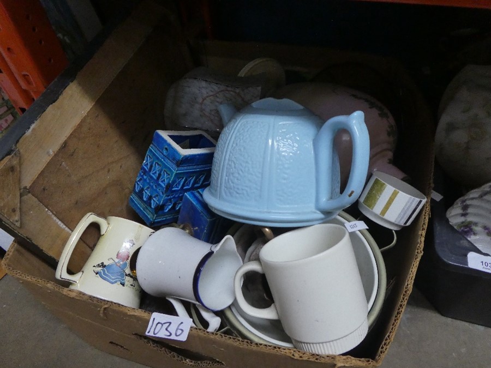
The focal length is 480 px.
If you measured from the camera, how much farther would the blue glazed box at pixel <172, 174> be than the white ceramic mug at pixel <312, 289>?
Answer:
approx. 0.137 m
What distance separates the spot at <426, 67> from the camera?
Answer:
approx. 0.780 m
How far away from the viewer does the pink ceramic object sit?
Answer:
approx. 0.603 m
Ranking the cream mug with girl illustration at pixel <107, 259> and the light blue ceramic teapot by distance from the camera, which comes out farther?
Answer:
the cream mug with girl illustration
What's the depth of the white ceramic bowl at pixel <368, 280> in this frame?
Answer:
approx. 0.547 m
How far back from the lens is the spot at <111, 246>?
Answer:
approx. 0.589 m
